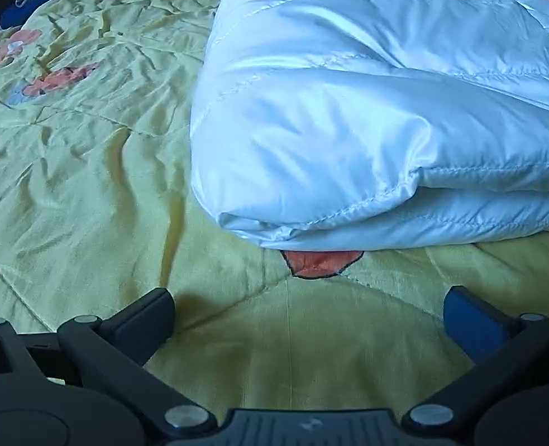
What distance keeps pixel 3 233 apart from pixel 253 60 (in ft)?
0.501

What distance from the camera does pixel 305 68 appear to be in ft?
0.465

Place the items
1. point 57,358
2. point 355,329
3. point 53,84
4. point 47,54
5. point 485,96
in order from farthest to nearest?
point 47,54 > point 53,84 > point 355,329 > point 485,96 > point 57,358

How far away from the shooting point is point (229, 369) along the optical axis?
0.445ft

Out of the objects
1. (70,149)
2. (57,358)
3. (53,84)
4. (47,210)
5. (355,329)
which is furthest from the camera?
(53,84)

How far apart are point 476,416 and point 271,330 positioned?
9.3 cm

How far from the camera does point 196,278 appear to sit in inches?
6.48

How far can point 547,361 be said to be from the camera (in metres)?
0.078

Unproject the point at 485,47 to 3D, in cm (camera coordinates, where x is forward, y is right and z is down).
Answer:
(15.3, 9.0, -7.5)

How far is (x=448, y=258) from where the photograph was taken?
162 mm

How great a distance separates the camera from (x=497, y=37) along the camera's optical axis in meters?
0.156

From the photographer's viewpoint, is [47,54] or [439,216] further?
[47,54]

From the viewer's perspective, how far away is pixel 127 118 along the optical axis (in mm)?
266

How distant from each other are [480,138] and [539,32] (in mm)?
111

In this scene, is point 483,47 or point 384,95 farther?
point 483,47

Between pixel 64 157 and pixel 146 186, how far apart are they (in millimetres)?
72

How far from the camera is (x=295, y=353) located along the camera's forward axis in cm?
13.9

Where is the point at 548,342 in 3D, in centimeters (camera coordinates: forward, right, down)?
(7.7, 6.1, 2.8)

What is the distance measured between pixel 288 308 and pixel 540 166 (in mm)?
103

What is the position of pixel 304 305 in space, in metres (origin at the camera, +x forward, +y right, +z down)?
(0.153, 0.011, 0.030)

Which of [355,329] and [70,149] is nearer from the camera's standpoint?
[355,329]

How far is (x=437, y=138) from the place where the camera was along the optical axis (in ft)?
0.378

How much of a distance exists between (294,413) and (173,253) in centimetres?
12.2
